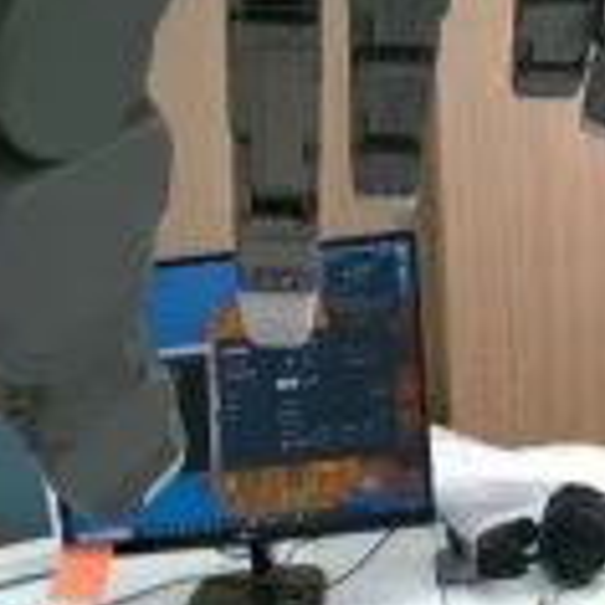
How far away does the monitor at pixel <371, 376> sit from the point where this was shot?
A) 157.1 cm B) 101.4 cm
B)
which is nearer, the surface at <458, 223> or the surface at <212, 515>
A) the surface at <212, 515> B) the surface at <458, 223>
A)
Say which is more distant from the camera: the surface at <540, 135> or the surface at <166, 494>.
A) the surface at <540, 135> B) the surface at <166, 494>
A)
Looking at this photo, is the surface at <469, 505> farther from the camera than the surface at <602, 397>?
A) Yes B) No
B)
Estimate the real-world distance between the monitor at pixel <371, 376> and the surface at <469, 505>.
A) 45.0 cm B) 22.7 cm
B)
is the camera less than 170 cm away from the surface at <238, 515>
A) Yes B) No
A)
